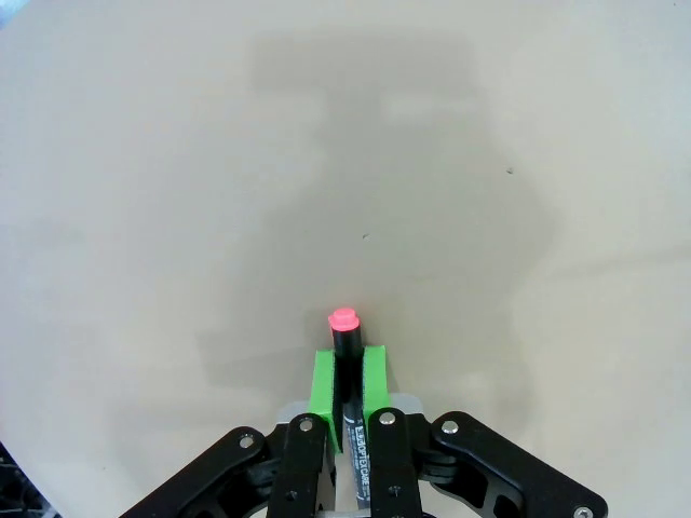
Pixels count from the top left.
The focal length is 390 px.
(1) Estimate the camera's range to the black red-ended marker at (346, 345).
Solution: about 142 millimeters
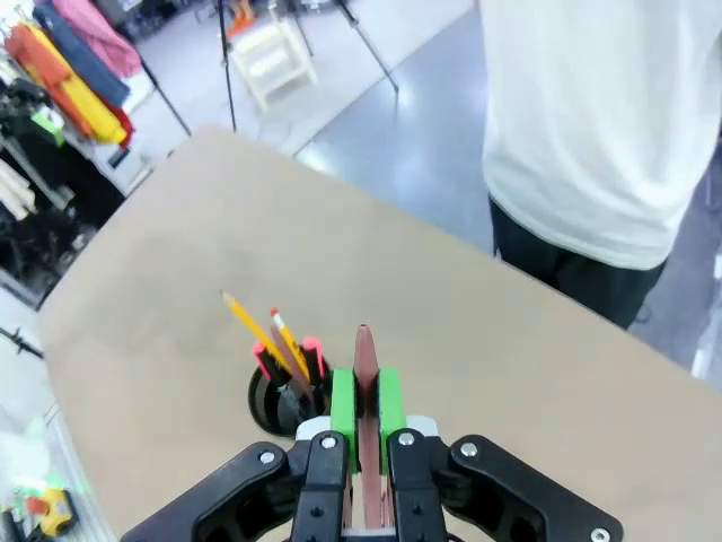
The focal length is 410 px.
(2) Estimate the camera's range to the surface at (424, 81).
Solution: about 2223 millimeters
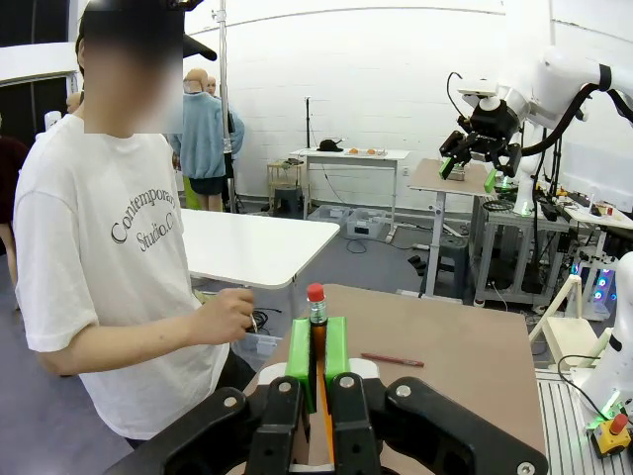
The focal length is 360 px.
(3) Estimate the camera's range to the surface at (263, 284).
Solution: about 1077 millimeters
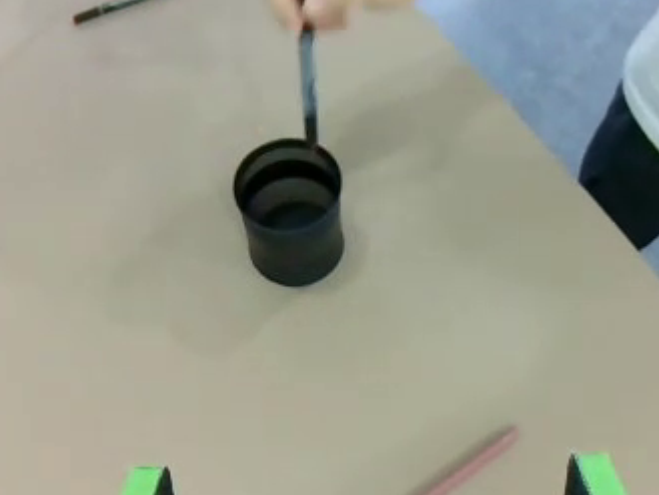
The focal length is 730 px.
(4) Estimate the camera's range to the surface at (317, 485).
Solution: about 534 millimeters
